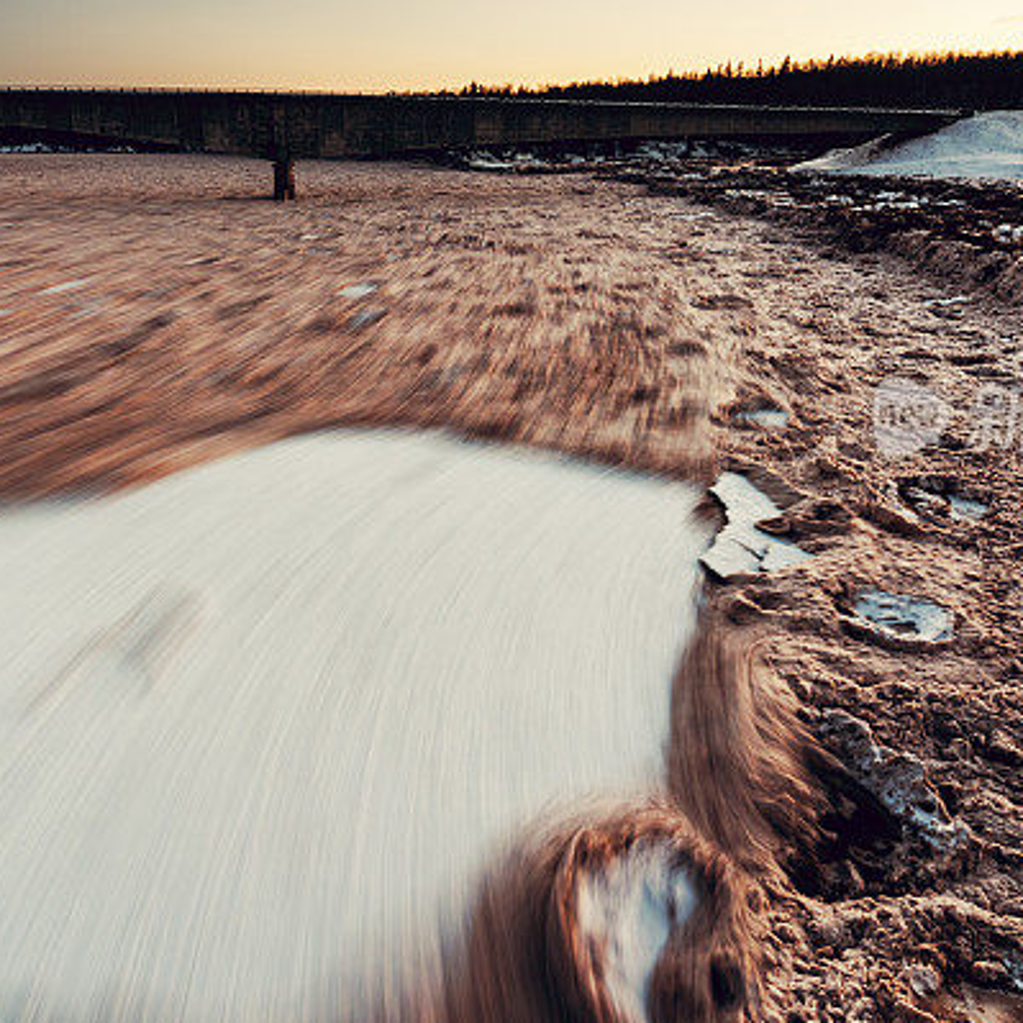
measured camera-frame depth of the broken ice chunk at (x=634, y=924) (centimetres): 204
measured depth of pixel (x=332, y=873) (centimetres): 211
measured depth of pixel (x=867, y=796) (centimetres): 232
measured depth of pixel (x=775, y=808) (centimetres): 229
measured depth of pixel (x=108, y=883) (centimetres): 205
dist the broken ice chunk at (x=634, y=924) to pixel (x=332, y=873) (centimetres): 70
